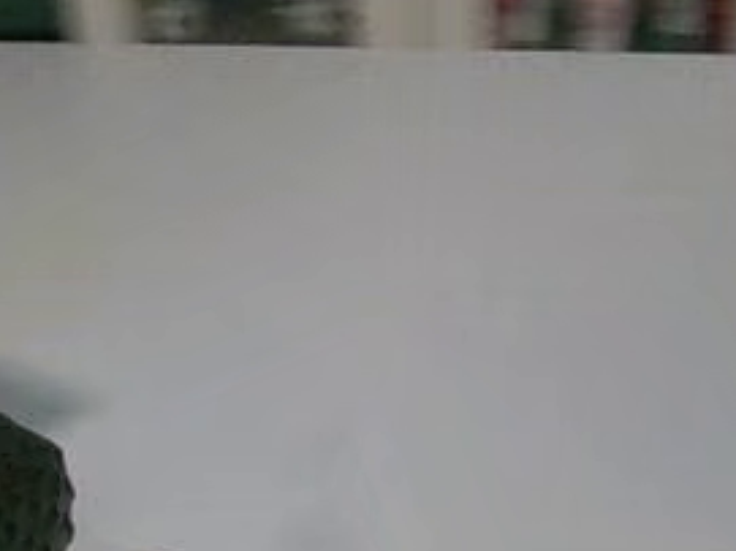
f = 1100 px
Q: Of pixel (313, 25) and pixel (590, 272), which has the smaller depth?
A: pixel (590, 272)
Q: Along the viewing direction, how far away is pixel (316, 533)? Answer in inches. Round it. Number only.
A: 10
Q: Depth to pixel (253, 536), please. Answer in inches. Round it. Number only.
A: 10
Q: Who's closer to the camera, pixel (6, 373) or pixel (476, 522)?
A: pixel (476, 522)
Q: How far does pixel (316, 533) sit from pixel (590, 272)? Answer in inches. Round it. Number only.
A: 7
